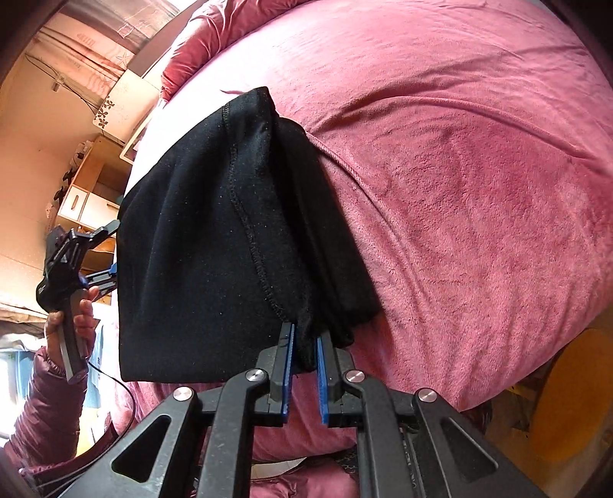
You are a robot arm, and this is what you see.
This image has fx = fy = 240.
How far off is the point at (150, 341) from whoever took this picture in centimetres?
From the lens, the point at (150, 341) is about 16.6 centimeters away.
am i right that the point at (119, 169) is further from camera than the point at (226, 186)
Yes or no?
yes
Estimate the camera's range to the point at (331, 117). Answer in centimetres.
The depth of the point at (331, 117) is 20.9 centimeters.
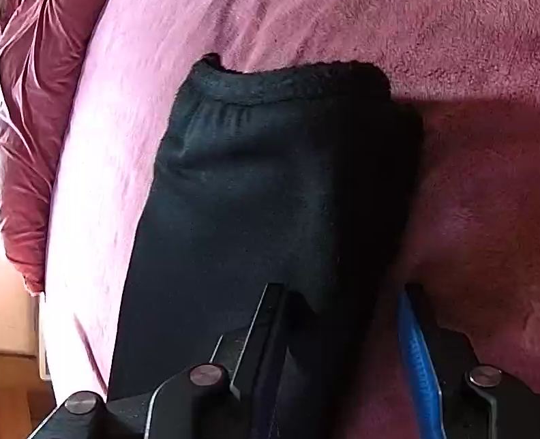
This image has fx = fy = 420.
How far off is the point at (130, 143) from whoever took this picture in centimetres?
From the lens, the point at (130, 143) is about 37.2 centimeters away.
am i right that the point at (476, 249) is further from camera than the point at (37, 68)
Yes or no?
no
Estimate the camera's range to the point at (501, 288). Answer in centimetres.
The depth of the point at (501, 288) is 9.7 centimeters.
